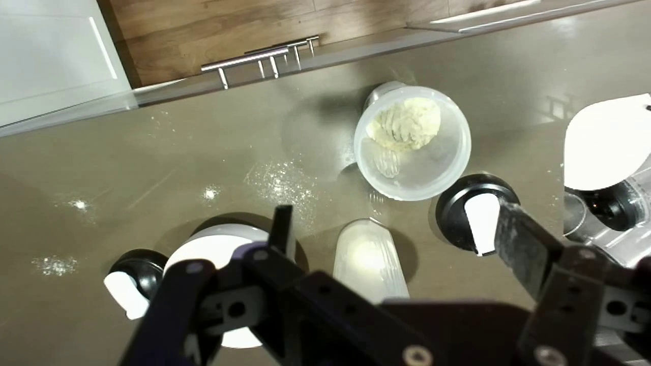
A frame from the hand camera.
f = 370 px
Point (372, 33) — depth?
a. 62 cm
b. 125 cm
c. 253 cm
b

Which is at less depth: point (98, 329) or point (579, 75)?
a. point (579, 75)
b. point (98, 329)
a

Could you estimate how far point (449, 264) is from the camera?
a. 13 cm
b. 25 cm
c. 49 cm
c

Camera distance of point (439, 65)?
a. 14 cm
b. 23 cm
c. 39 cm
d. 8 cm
c

